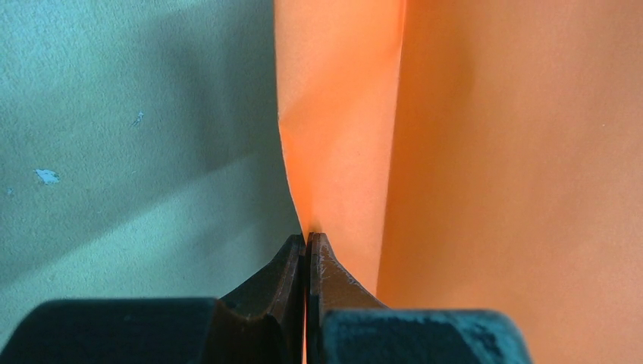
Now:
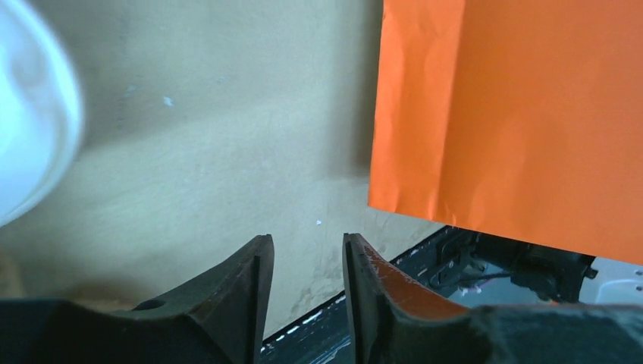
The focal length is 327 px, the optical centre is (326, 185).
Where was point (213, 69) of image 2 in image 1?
[122, 103]
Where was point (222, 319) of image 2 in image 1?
on the gripper
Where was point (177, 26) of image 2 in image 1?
[26, 39]
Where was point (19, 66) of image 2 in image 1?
out of view
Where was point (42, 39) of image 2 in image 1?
out of view
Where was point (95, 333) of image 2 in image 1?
on the gripper
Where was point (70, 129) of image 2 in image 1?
out of view
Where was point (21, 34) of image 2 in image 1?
out of view
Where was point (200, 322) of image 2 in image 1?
on the gripper
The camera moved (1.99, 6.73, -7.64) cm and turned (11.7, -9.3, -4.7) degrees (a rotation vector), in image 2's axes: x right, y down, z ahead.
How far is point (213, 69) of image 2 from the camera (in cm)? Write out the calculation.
In image 1: (122, 103)
Lens distortion: small
With the camera's turn undone = (122, 103) rotated by (-11.7, 9.3, 4.7) degrees = (198, 163)
Disparity in y = 163 − 69 = 94 px
Pixels from centre = 163 − 185 = -22 px
Depth = (focal length × move down − pixels from centre × move ahead) / disparity = (327 × 6.73 − (-22) × (-7.64)) / 94 = (2200.71 − 168.08) / 94 = 2032.63 / 94 = 21.6 cm
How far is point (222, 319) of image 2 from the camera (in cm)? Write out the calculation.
In image 1: it moves with the camera, so can't triangulate
Depth ≈ 7.3 cm
